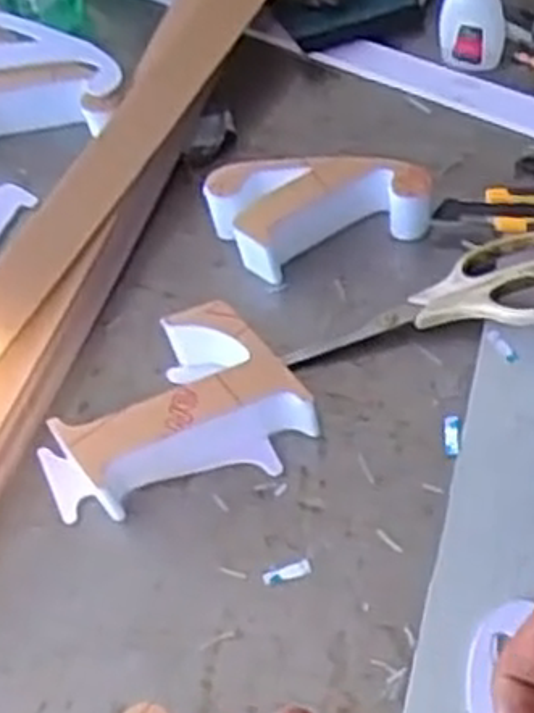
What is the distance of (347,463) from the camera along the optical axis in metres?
0.63

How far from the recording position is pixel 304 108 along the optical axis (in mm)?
795

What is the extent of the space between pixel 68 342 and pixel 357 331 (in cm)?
17.6

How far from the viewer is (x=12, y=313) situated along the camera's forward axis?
68.6cm

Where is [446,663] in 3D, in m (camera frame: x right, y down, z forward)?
(0.090, 0.155, 0.554)

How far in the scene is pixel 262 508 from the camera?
2.031ft

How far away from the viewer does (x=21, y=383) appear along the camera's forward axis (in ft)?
2.17

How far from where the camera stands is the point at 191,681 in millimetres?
575

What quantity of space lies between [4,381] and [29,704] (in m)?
0.18

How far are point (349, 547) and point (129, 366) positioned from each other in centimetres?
18.7

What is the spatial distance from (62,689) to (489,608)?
22.3cm

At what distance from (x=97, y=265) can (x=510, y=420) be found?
0.28m

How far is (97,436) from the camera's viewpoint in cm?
61.3

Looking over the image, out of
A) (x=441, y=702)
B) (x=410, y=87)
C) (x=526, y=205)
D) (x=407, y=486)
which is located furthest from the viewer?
(x=410, y=87)

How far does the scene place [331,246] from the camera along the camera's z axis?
721mm

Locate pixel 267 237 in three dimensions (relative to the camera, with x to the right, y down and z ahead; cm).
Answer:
(0.1, -7.2, 68.3)

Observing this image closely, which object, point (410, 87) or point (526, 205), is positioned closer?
point (526, 205)

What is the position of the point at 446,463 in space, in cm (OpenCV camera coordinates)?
(10.0, 6.0, 61.7)

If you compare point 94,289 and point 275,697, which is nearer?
point 275,697

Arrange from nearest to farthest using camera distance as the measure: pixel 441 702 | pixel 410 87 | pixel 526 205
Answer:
pixel 441 702
pixel 526 205
pixel 410 87

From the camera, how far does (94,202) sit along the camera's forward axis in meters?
0.74

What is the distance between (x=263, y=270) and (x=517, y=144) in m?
0.19

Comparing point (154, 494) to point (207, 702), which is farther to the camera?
point (154, 494)
